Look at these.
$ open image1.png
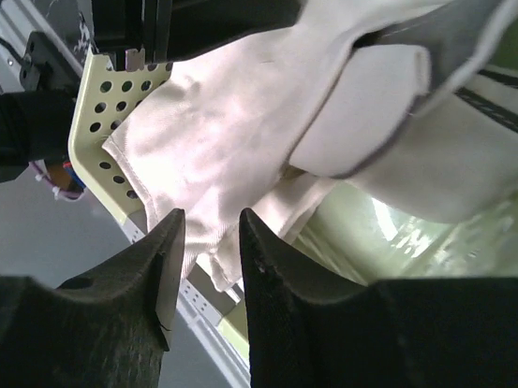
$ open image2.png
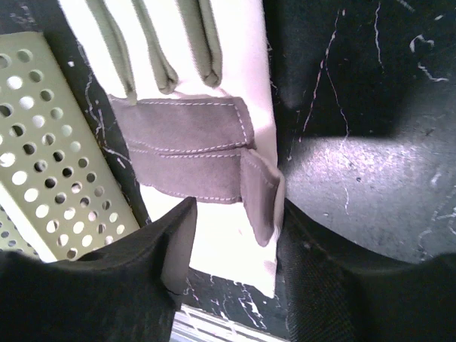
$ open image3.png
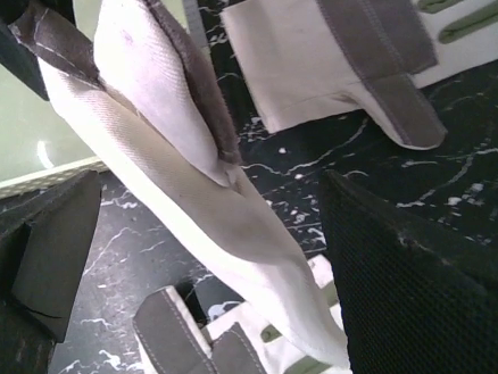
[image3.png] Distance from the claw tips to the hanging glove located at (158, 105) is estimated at 5 centimetres.
